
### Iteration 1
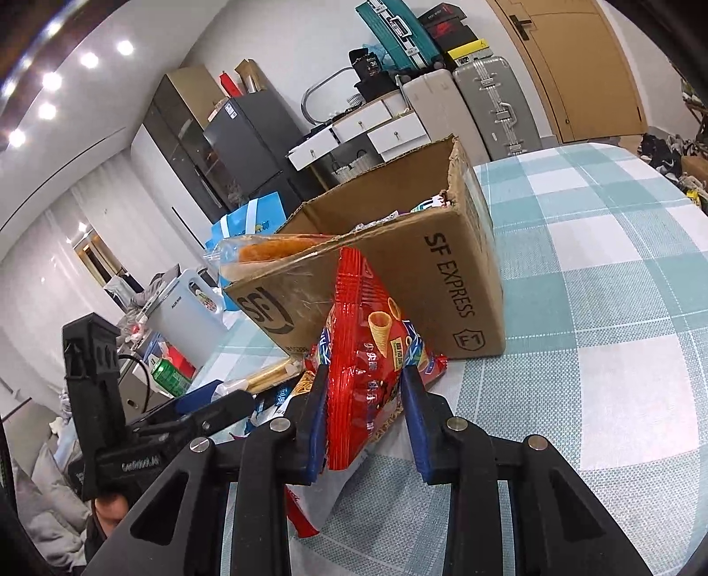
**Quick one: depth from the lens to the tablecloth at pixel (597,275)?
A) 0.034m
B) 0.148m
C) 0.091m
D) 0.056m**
B


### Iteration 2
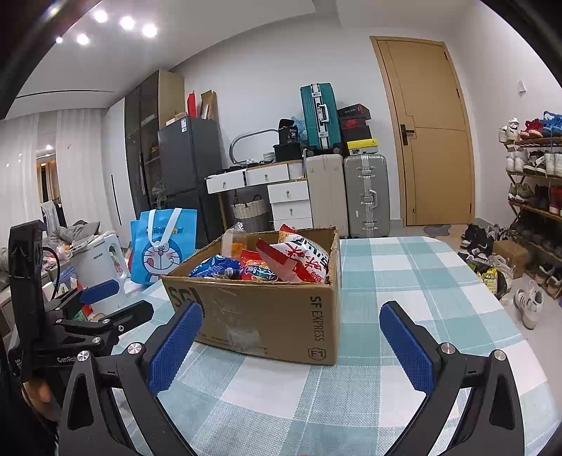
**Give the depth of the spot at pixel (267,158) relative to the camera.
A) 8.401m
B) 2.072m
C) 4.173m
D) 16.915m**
B

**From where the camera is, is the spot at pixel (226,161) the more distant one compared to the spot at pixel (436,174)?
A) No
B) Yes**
B

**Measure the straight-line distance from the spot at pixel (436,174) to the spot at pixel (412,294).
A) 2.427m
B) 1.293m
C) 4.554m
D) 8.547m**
A

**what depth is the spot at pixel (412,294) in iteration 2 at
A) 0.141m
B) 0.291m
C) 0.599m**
B

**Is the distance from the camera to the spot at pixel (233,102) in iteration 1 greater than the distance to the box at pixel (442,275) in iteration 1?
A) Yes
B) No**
A

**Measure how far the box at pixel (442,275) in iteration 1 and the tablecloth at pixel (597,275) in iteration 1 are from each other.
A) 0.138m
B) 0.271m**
A

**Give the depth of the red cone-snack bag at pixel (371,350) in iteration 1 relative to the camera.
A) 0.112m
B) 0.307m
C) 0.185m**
A

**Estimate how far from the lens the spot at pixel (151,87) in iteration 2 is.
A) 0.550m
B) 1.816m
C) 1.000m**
B

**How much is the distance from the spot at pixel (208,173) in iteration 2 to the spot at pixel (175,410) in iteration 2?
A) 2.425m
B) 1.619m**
A

